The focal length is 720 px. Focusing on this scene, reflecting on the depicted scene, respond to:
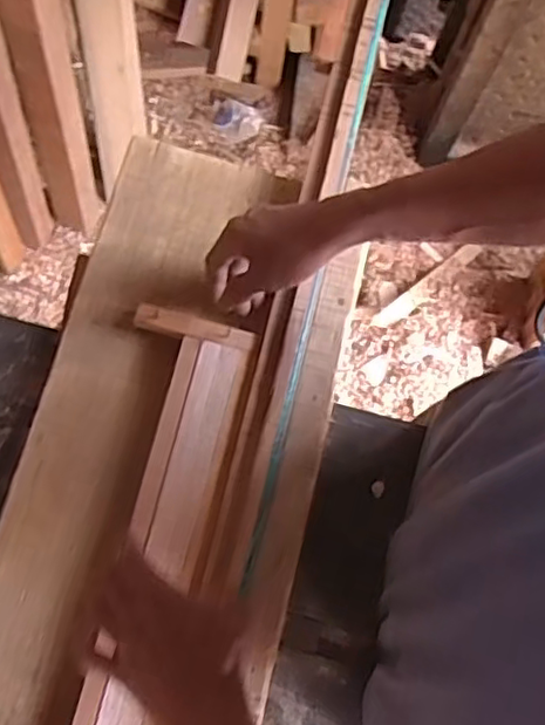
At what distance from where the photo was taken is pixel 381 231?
1.663 ft

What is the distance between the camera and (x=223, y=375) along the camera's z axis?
61.0 cm

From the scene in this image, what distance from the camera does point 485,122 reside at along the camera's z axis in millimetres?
1523

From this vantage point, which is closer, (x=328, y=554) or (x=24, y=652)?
(x=24, y=652)

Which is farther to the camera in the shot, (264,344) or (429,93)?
(429,93)

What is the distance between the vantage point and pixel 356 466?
654mm

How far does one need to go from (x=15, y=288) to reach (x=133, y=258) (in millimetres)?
840

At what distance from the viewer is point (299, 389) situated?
60.8 centimetres

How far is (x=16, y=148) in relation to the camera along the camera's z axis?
3.956 feet

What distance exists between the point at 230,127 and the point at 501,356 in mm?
763

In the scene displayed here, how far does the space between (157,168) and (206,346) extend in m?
0.200

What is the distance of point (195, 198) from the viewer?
686 millimetres

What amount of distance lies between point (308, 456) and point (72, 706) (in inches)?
10.77

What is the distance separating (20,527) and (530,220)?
1.475 feet

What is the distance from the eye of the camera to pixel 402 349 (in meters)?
1.424

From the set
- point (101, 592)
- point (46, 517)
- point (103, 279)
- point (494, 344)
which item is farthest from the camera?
point (494, 344)

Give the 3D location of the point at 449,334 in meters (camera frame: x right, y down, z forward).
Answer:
(0.357, -0.057, 1.484)

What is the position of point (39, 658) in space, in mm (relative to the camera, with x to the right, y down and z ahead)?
(-186, 236, 558)

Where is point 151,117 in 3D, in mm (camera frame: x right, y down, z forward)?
(-272, -550, 1589)

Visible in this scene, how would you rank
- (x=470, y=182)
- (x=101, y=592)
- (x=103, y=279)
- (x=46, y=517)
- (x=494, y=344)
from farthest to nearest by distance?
(x=494, y=344), (x=103, y=279), (x=46, y=517), (x=101, y=592), (x=470, y=182)

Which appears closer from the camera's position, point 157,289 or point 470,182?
point 470,182

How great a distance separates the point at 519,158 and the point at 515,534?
23.3cm

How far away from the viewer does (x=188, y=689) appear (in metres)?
0.425
